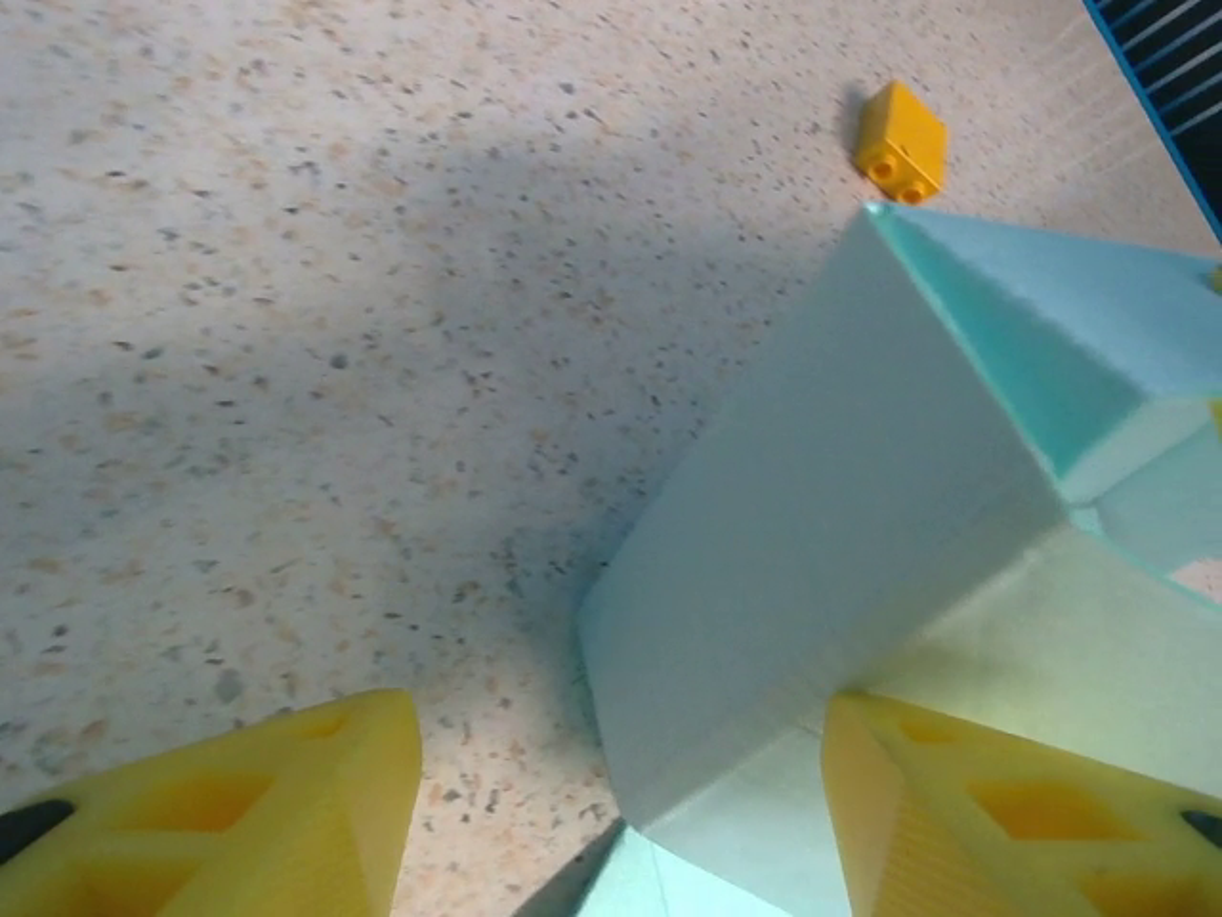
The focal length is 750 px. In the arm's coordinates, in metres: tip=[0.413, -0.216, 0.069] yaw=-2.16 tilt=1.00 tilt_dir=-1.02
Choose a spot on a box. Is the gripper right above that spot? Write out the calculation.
Box: pixel (841, 497)
Where the gripper would land: (457, 743)
Gap right in the picture ≈ 0.015 m
Gap up in the picture ≈ 0.027 m
Picture right, in the arm's axes = (cos(yaw), sin(yaw)) = (cos(-2.16), sin(-2.16)) = (-0.556, -0.831)
Picture up, in the arm's axes = (-sin(yaw), cos(yaw)) = (0.831, -0.556)
Move = gap right × picture right + gap up × picture up = 0.015 × (-0.556, -0.831) + 0.027 × (0.831, -0.556) = (0.014, -0.027) m
New position = tip + move = (0.413, -0.216) + (0.014, -0.027) = (0.427, -0.243) m
Length of the move = √(0.014² + (-0.027)²) = 0.030 m
Lined up (within 0.02 m)? 0.030 ≥ 0.02, so no
